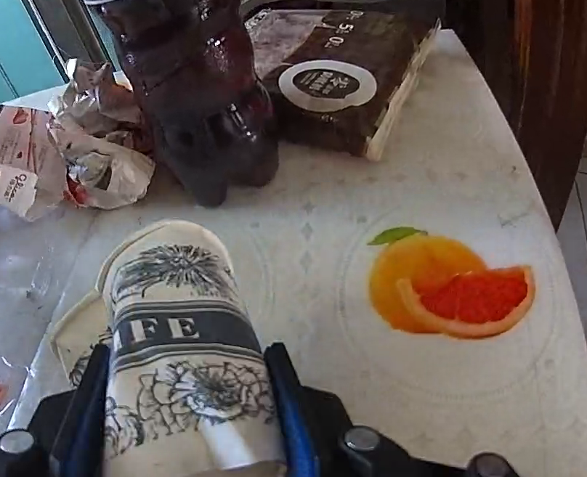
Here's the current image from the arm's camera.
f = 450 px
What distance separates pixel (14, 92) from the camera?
That's 90.5cm.
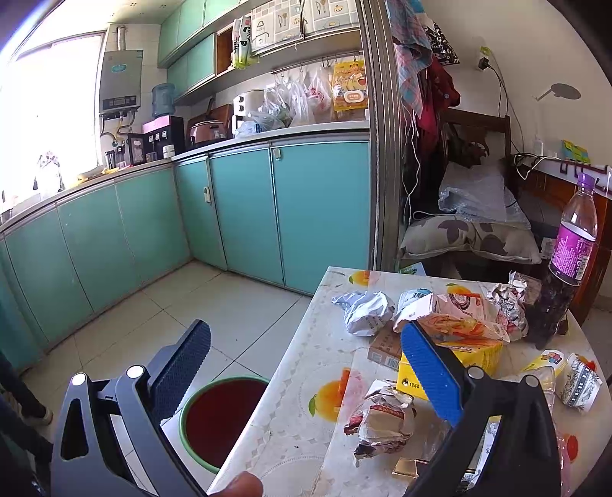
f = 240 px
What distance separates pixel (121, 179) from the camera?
That's 98.6cm.
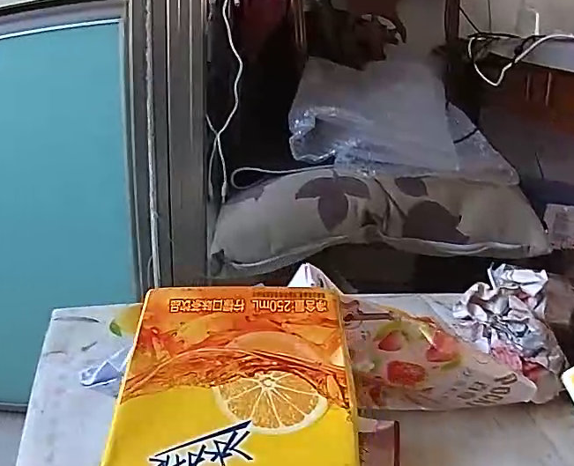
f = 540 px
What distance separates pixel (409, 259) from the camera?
That's 78.8cm.
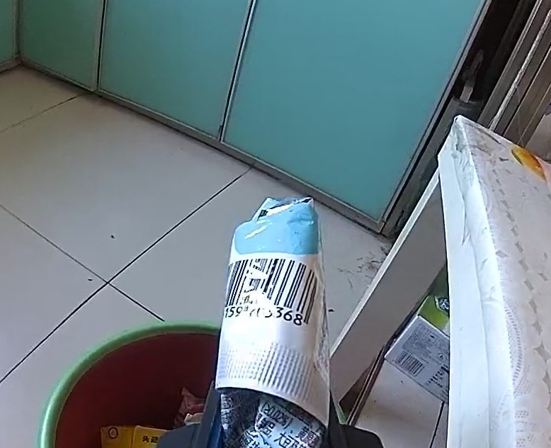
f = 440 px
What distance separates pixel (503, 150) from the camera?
That's 33.1cm.
